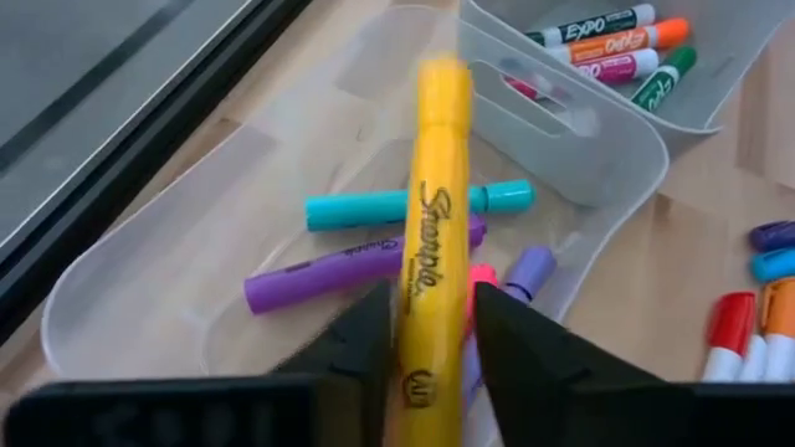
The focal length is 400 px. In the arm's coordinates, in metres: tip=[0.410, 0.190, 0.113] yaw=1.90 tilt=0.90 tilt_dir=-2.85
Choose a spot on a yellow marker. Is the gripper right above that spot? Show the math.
Yellow marker: pixel (435, 186)
Going straight down, the gripper lands at: (438, 297)
Gap right in the image ≈ -0.002 m
Gap up in the image ≈ 0.026 m
Image right, in the arm's axes = (cos(yaw), sin(yaw)) = (cos(1.90), sin(1.90)) = (-0.323, 0.946)
Image up, in the arm's axes = (-sin(yaw), cos(yaw)) = (-0.946, -0.323)
Move = gap right × image right + gap up × image up = -0.002 × (-0.323, 0.946) + 0.026 × (-0.946, -0.323) = (-0.024, -0.010) m
Goal = tip + move = (0.410, 0.190) + (-0.024, -0.010) = (0.386, 0.180) m
Distance to move = √((-0.024)² + (-0.010)²) = 0.026 m
Lined up (within 0.02 m)? 0.026 ≥ 0.02, so no
